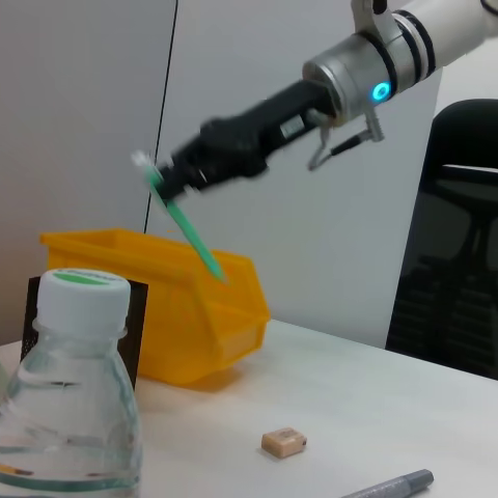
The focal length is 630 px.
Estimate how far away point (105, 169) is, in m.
0.86
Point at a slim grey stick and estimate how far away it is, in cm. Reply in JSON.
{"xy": [412, 482], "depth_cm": 47.0}
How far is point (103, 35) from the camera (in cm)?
79.2
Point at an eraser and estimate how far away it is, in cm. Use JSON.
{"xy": [282, 443], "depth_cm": 49.9}
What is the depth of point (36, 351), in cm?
21.9
